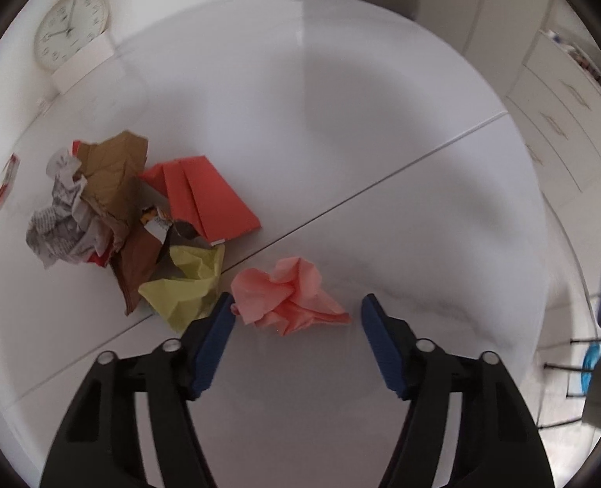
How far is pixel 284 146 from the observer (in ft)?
0.541

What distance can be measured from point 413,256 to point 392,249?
1.5 cm

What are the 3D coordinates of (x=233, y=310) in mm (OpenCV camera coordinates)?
(-32, 32, 109)

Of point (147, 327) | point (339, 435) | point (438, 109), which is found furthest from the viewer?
point (438, 109)

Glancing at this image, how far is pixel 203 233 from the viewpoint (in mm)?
116

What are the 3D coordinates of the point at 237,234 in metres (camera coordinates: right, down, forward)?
(-0.035, -0.005, 0.129)

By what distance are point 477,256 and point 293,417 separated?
0.155 meters

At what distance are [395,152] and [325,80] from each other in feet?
0.352

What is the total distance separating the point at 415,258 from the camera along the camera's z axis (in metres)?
0.135

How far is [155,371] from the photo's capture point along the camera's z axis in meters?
0.059

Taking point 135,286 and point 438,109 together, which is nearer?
point 135,286

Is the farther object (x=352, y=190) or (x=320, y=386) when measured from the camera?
(x=352, y=190)

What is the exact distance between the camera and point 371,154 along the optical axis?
0.528 ft

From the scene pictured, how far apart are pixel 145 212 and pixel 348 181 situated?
13.1 cm

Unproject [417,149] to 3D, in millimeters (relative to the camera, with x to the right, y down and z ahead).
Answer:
(92, -74, 163)

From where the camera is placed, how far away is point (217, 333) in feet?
0.296

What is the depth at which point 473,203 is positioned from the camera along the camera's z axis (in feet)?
0.482

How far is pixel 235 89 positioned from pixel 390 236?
19.5 centimetres

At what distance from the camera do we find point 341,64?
0.207m

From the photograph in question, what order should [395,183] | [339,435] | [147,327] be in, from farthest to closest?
[395,183], [147,327], [339,435]

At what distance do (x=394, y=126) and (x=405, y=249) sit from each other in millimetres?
108

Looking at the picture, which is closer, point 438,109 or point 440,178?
point 440,178

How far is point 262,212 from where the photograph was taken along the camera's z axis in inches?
5.79
